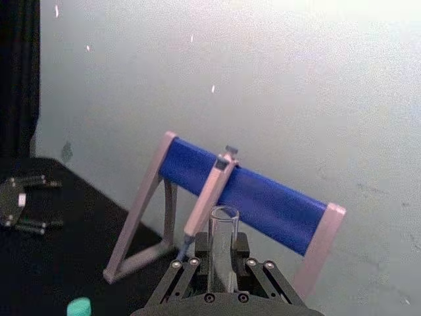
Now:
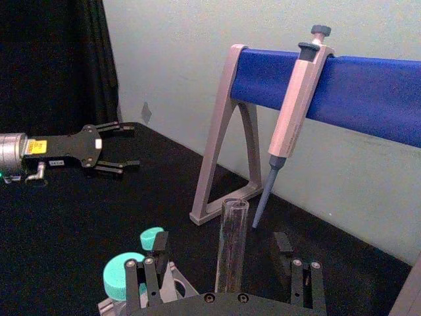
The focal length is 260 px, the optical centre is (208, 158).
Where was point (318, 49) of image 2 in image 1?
[228, 163]
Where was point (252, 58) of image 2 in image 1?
[180, 147]
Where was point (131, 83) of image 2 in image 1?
[55, 118]
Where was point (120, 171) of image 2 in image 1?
[43, 231]
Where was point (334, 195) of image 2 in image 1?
hidden
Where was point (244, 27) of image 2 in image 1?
[176, 109]
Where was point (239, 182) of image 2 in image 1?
[152, 238]
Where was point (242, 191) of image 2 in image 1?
[156, 249]
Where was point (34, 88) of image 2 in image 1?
out of view
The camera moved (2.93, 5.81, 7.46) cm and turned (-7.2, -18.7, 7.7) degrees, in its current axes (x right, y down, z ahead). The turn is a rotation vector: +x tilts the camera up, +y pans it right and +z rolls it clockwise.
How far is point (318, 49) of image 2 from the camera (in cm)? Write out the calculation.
In image 1: (228, 163)
Lens distortion: small
Corrected for the turn = (228, 163) rotated by (7.2, 18.7, -7.7) degrees = (317, 120)
Shift in y = 120 − 49 = 71 px
Pixels from centre = 120 − 158 = -38 px
Depth = (focal length × move down − pixels from centre × move ahead) ÷ shift = (260 × 5.81 − (-38) × 7.46) ÷ 71 = (1510.6 − (-283.48)) ÷ 71 = 1794.08 ÷ 71 = 25.3 cm
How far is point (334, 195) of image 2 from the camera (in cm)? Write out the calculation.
In image 1: hidden, so can't triangulate
Depth by eye ≈ 42.2 cm
